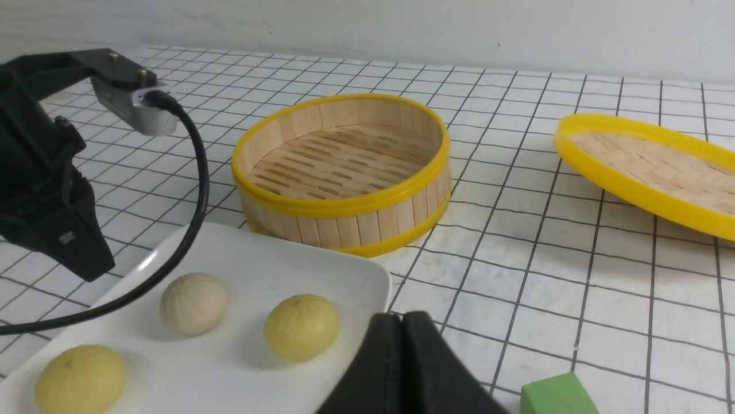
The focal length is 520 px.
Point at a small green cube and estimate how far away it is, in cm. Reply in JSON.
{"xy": [557, 393], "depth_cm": 31.9}
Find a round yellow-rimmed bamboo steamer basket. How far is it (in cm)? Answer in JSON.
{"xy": [345, 173], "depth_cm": 54.8}
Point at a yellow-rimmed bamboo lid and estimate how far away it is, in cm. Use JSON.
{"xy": [649, 167], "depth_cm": 51.7}
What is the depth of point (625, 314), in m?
0.407
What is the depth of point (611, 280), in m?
0.437
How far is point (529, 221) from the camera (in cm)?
51.1
